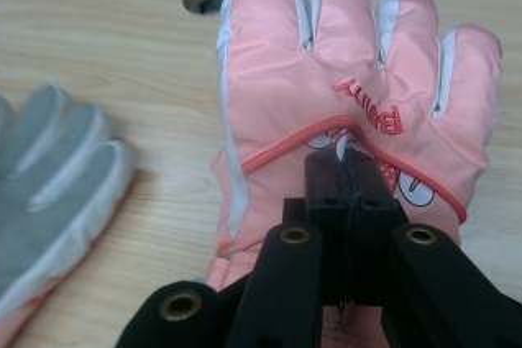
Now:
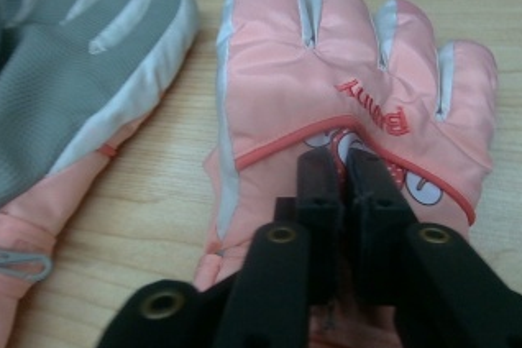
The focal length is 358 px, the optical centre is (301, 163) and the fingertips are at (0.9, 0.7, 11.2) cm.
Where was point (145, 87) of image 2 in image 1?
[73, 244]
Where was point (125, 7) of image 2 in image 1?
[68, 161]
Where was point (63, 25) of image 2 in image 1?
[11, 180]
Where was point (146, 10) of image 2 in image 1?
[86, 166]
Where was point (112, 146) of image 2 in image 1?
[39, 297]
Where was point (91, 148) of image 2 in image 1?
[15, 306]
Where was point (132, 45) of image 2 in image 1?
[66, 203]
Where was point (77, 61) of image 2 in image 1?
[16, 220]
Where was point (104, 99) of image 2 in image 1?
[33, 258]
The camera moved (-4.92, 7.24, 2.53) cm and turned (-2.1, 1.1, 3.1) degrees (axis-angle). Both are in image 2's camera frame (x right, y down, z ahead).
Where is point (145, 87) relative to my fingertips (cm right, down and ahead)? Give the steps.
Match in image 1: (73, 244)
Lens distortion: small
Corrected for the turn = (73, 244) rotated by (2.1, -1.1, -3.1) degrees = (70, 244)
Disparity in y = 244 - 87 = 157 px
Pixels from centre = 244 - 163 = 81 px
Depth = (focal length × move down - pixels from centre × move ahead) / disparity = (358 × 7.24 - 81 × 2.53) / 157 = (2591.92 - 204.93) / 157 = 2386.99 / 157 = 15.2 cm
Right of the camera = (x - centre x) × depth / focal length = (145 - 301) × 15.2 / 358 = -6.6 cm
Down from the camera = (y - centre y) × depth / focal length = (87 - 163) × 15.2 / 358 = -3.2 cm
Offset = (right, down, depth) - fingertips = (-6.6, -3.2, 15.2) - (0.9, 0.7, 11.2) = (-7.5, -3.9, 4.0) cm
Between the fingers? no
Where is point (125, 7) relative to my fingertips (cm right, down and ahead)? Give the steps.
Match in image 1: (68, 161)
Lens distortion: small
Corrected for the turn = (68, 161) rotated by (2.1, -1.1, -3.1) degrees = (58, 161)
Disparity in y = 161 - 7 = 154 px
Pixels from centre = 161 - 163 = -2 px
Depth = (focal length × move down - pixels from centre × move ahead) / disparity = (358 × 7.24 - (-2) × 2.53) / 154 = (2591.92 - (-5.06)) / 154 = 2596.98 / 154 = 16.9 cm
Right of the camera ≈ -8.4 cm
Down from the camera ≈ -7.5 cm
Offset = (right, down, depth) - fingertips = (-8.4, -7.5, 16.9) - (0.9, 0.7, 11.2) = (-9.3, -8.2, 5.7) cm
Between the fingers? no
